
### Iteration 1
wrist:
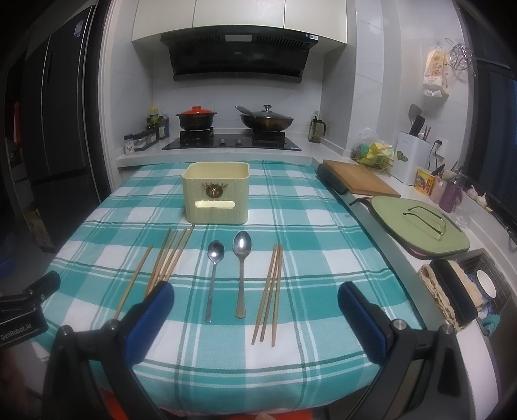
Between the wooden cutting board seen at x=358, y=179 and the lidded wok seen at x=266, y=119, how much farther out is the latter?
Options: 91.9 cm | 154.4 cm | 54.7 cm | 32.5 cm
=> 32.5 cm

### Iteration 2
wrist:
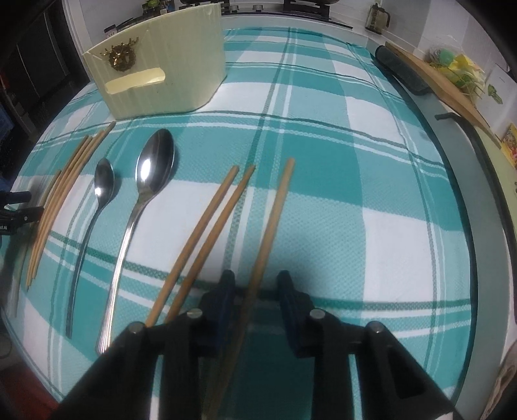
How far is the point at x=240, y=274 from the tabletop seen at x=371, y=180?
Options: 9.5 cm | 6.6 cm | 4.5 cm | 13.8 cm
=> 13.8 cm
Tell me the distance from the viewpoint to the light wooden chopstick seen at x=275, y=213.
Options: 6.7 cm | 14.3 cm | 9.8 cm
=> 14.3 cm
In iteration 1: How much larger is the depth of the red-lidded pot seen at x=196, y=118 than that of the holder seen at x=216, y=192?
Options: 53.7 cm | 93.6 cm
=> 53.7 cm

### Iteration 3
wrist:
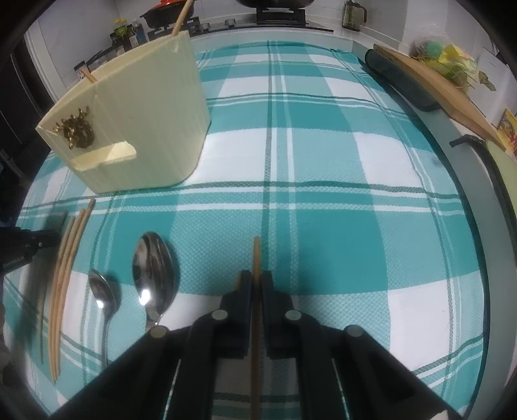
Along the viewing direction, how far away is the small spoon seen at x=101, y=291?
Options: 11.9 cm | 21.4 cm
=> 11.9 cm
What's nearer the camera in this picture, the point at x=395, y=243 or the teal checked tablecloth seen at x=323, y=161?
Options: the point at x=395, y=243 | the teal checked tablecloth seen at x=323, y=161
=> the point at x=395, y=243
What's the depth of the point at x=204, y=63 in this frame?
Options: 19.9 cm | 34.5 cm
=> 34.5 cm
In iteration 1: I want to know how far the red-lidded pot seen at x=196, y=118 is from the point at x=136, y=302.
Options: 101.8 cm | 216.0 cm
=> 101.8 cm
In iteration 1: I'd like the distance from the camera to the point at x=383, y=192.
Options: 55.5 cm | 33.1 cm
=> 55.5 cm
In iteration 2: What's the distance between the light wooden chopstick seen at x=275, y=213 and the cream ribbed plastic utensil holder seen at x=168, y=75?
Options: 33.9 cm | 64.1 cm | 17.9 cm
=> 17.9 cm
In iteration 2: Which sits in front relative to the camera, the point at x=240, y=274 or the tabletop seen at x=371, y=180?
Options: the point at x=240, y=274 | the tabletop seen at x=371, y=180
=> the point at x=240, y=274
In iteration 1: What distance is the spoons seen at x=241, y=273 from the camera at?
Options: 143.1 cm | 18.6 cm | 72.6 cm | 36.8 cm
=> 36.8 cm
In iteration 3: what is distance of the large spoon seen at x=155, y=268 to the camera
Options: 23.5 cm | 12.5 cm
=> 12.5 cm
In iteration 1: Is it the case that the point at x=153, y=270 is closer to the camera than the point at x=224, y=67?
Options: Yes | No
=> Yes
